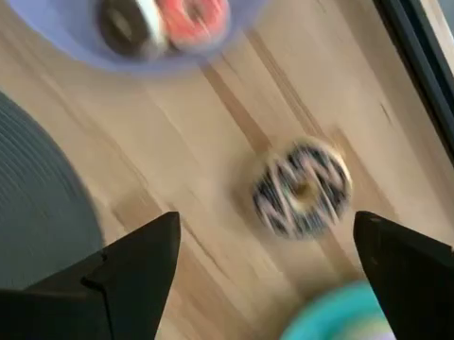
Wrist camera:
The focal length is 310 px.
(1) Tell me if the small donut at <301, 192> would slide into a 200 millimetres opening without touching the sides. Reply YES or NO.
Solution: YES
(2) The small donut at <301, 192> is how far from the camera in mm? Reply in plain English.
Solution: The small donut at <301, 192> sits about 243 millimetres away.
